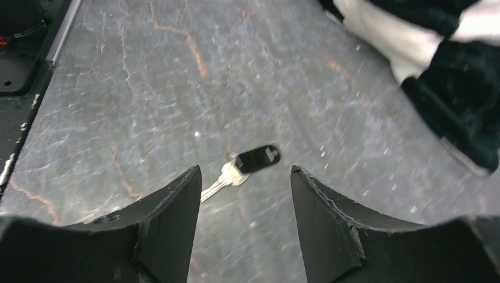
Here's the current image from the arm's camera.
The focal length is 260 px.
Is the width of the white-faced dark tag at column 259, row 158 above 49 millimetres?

no

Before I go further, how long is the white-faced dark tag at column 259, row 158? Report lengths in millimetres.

About 47 millimetres, I think.

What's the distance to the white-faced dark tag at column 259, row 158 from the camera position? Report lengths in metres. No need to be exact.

0.25 metres or so.

